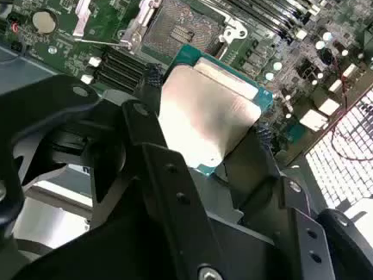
the depth at the cpu cover at (87, 12) in centimeters? Round it.
~25cm
Tell me which of the spot at (274, 178) and the spot at (261, 22) is more distant from the lens.
the spot at (261, 22)
Please report the distance between the lens and the spot at (201, 253). In centimeters, please. Round it.
~7cm
